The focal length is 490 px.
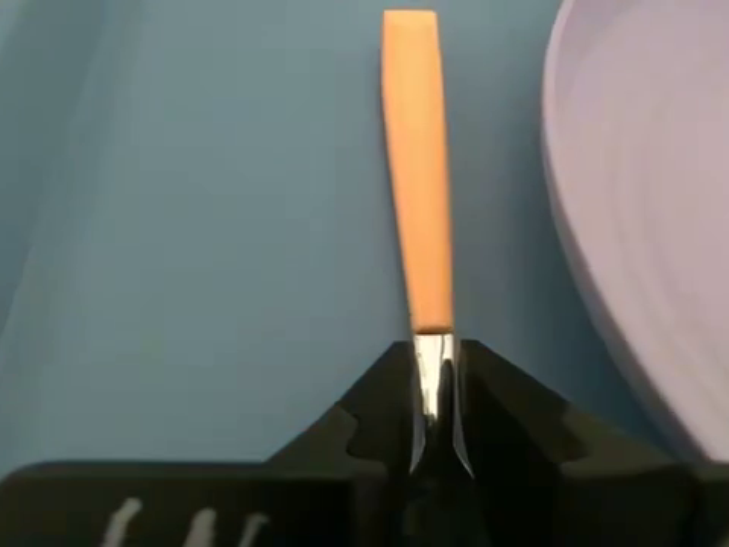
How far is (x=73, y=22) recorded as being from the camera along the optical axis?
158mm

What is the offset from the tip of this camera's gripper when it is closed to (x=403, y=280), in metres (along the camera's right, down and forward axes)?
(-0.005, -0.017, 0.015)

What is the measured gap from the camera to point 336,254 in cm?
12.7

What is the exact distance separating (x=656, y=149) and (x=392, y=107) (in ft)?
0.253

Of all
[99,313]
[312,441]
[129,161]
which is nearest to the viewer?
[312,441]

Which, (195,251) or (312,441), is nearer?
(312,441)

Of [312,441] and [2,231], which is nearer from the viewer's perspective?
[312,441]

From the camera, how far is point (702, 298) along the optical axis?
0.115m

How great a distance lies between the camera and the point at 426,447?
0.328 feet

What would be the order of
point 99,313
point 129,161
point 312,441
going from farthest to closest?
point 129,161
point 99,313
point 312,441

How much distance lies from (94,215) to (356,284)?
0.235 feet

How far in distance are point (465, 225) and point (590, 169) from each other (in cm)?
3.6

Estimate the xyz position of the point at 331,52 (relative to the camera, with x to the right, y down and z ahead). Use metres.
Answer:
(-0.011, -0.073, 0.163)

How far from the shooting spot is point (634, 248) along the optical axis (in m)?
0.121

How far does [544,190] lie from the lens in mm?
137

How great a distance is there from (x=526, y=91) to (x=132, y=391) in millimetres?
140

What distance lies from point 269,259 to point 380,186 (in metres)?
0.037

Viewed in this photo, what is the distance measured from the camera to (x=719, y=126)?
0.468 feet

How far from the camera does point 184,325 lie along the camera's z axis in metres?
0.117

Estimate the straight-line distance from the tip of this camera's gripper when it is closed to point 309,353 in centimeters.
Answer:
2.8

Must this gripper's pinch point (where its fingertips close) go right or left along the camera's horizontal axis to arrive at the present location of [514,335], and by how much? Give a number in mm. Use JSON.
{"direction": "right", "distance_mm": 21}

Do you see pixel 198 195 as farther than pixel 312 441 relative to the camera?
Yes

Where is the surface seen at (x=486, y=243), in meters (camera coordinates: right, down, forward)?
(0.032, -0.008, 0.128)

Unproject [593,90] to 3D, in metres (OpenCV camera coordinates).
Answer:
(0.065, -0.052, 0.137)

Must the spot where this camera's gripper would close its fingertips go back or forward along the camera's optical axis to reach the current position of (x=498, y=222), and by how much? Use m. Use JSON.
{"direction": "forward", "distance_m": 0.023}

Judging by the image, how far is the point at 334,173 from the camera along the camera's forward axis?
5.48 inches

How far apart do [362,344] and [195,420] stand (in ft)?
0.130
